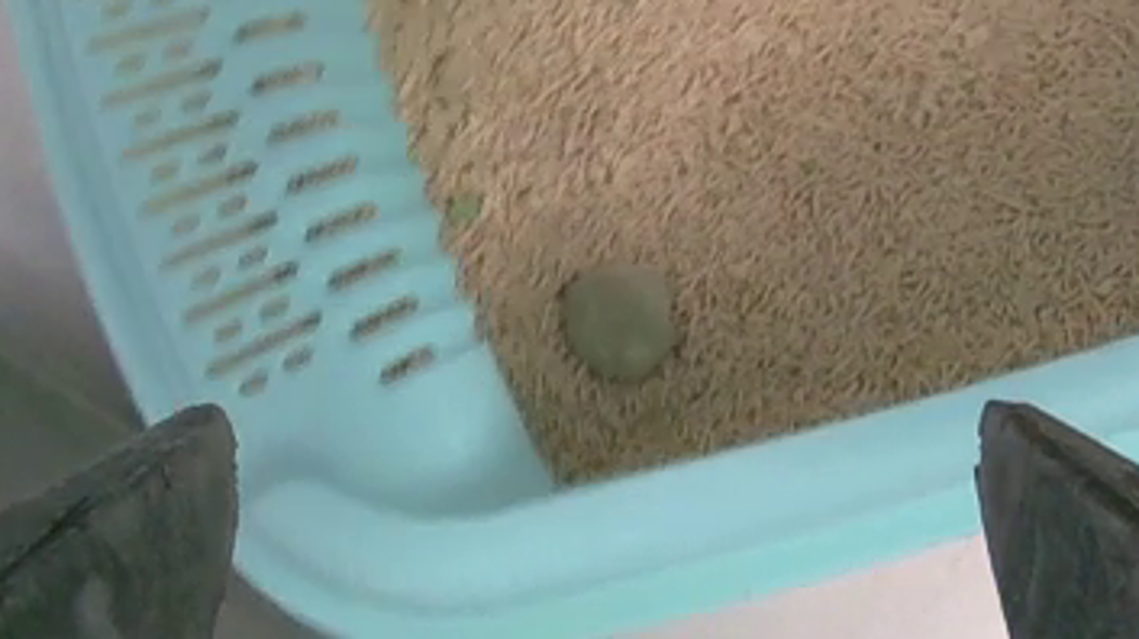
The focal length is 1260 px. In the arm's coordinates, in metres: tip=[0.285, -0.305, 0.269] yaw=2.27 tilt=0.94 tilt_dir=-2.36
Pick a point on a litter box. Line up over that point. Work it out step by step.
Litter box: pixel (250, 214)
Going straight down, the gripper lands at: (708, 389)
Gap right in the picture ≈ -0.108 m
Gap up in the picture ≈ 0.046 m
Picture right, in the arm's axes = (cos(yaw), sin(yaw)) = (cos(2.27), sin(2.27)) = (-0.644, 0.765)
Picture up, in the arm's axes = (-sin(yaw), cos(yaw)) = (-0.765, -0.644)
Move = gap right × picture right + gap up × picture up = -0.108 × (-0.644, 0.765) + 0.046 × (-0.765, -0.644) = (0.034, -0.112) m
Goal = tip + move = (0.285, -0.305) + (0.034, -0.112) = (0.319, -0.417) m
Distance to move = √(0.034² + (-0.112)²) = 0.117 m
Lined up before the move (within 0.02 m)? 0.117 ≥ 0.02, so no
